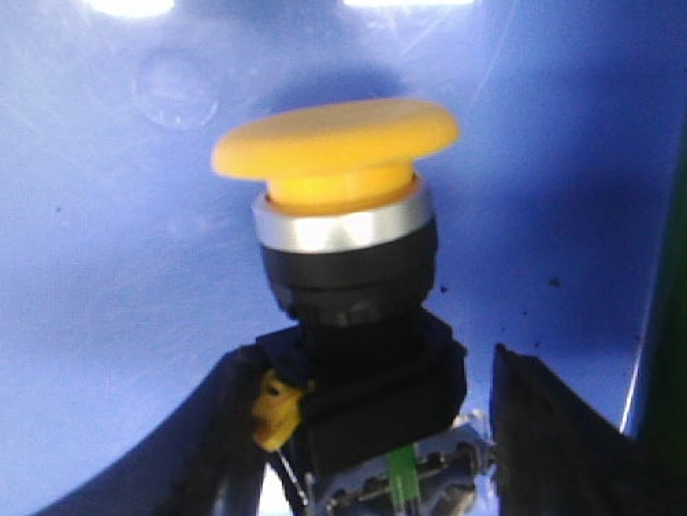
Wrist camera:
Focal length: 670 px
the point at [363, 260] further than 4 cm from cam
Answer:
yes
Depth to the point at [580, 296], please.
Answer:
approximately 15.4 cm
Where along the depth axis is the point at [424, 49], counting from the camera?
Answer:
approximately 13.3 cm
